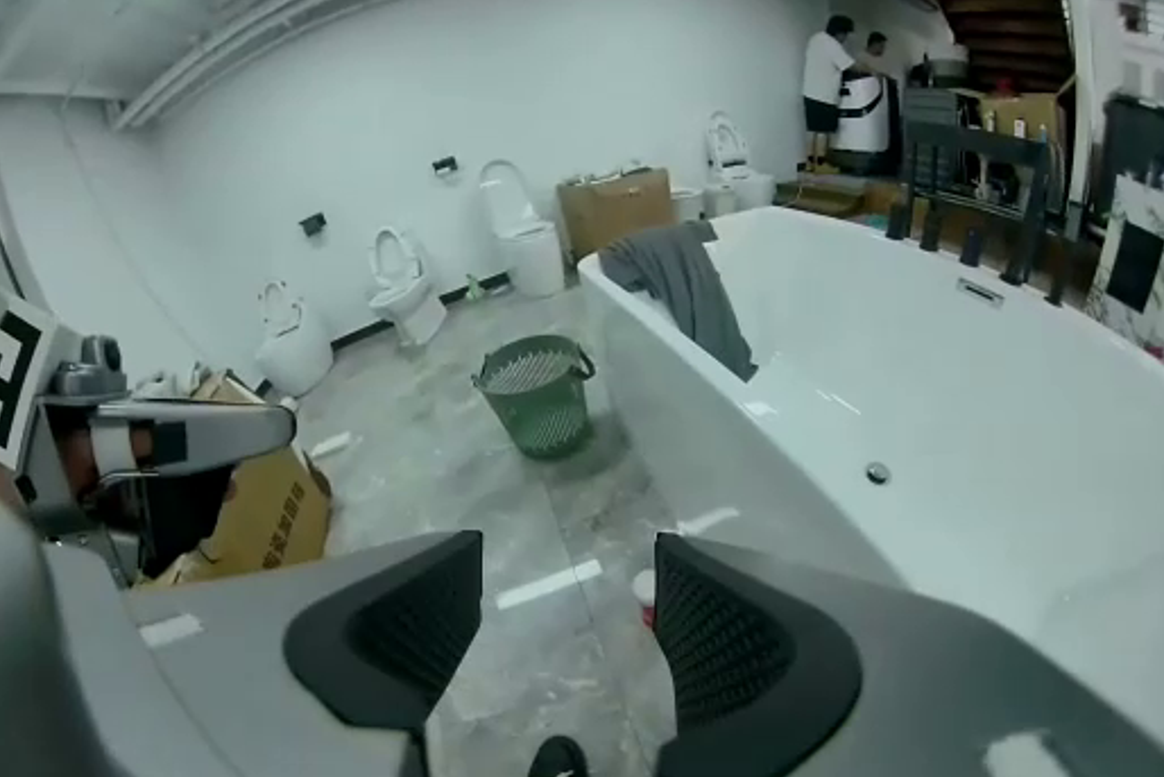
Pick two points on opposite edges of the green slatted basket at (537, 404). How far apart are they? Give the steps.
Real size ≈ 43.6 cm
Edge pixels: (511, 342), (582, 445)
Size in pixels = sqrt((582 - 511)^2 + (445 - 342)^2) = 125 px
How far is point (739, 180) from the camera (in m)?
2.577
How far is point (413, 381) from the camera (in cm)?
179.7
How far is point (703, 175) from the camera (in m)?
2.841
